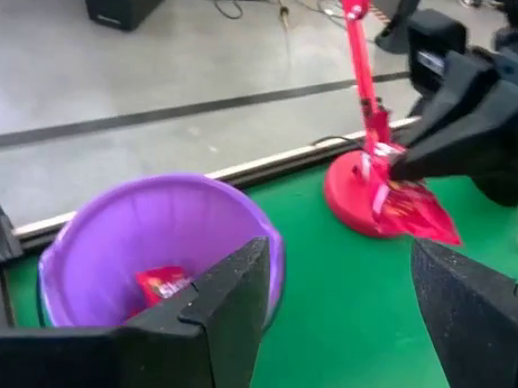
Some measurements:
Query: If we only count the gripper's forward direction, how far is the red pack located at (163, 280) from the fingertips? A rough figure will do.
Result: It's 19 centimetres.
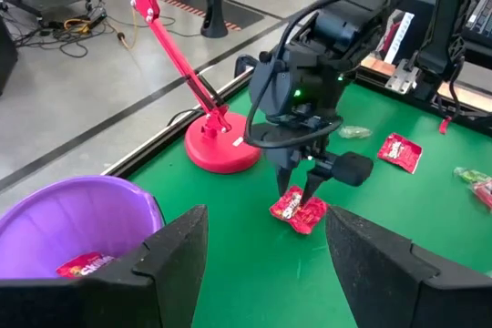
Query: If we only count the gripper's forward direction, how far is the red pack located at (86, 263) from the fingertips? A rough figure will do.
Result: It's 19 centimetres.
